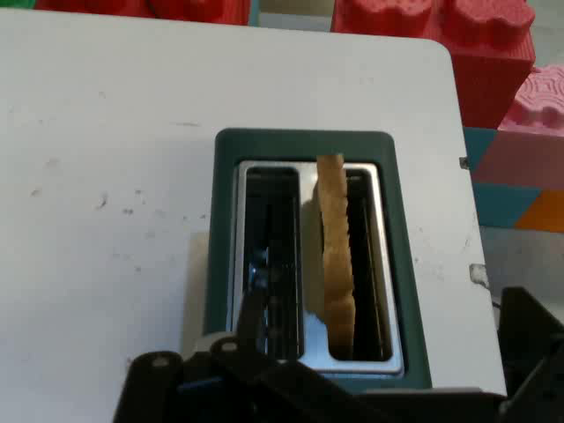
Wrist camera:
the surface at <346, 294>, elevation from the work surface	0.18 metres
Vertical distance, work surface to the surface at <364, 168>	0.16 metres
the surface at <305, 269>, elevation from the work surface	0.16 metres
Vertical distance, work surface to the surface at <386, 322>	0.15 metres
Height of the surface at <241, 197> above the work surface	0.16 metres
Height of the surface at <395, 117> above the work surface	0.00 metres
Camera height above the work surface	0.44 metres
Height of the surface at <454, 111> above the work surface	0.00 metres
